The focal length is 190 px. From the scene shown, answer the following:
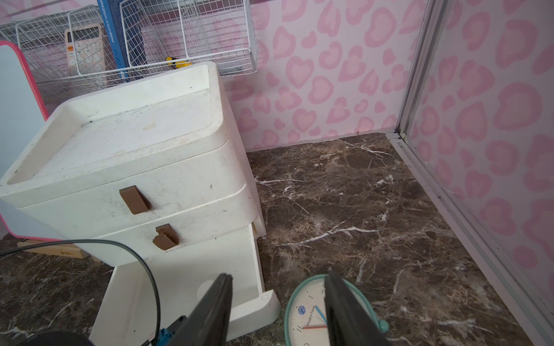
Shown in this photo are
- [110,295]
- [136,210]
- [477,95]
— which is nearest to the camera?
[136,210]

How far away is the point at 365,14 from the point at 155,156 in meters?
0.515

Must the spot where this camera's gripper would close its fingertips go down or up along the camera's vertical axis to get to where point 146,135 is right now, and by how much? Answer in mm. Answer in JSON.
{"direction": "up", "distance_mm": 100}

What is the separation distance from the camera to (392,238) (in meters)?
0.358

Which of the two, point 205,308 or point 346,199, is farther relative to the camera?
point 346,199

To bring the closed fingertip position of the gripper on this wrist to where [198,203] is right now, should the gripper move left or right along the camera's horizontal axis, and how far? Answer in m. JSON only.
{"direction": "left", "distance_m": 0.111}

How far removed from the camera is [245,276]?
1.133ft

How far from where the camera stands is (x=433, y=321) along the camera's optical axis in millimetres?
270

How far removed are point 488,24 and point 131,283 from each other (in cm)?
76.4

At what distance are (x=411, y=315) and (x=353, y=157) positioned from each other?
0.334 meters

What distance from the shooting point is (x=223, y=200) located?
287 millimetres

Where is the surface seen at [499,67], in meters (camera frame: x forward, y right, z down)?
(0.331, 0.386, -0.170)

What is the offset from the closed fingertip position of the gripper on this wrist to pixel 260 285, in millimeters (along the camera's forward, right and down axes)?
(174, -21, 94)

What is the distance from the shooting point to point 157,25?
439 millimetres

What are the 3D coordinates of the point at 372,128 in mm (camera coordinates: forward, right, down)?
(609, 306, -133)

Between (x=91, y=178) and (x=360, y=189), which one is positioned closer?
(x=91, y=178)

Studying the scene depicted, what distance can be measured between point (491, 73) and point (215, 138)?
0.488 meters

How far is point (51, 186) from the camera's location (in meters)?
0.215

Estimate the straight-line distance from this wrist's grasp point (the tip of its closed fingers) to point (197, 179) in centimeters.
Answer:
19.3

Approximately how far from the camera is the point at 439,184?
18.66 inches

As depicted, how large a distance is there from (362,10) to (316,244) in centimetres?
48.7

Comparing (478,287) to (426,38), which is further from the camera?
(426,38)

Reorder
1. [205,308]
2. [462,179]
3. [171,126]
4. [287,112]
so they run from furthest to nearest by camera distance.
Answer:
[287,112] → [462,179] → [171,126] → [205,308]

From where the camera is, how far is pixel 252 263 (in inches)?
14.12

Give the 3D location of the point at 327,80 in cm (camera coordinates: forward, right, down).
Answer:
(52.3, 14.2, -23.6)

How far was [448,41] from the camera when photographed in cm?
42.2

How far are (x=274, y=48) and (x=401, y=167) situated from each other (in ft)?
1.353
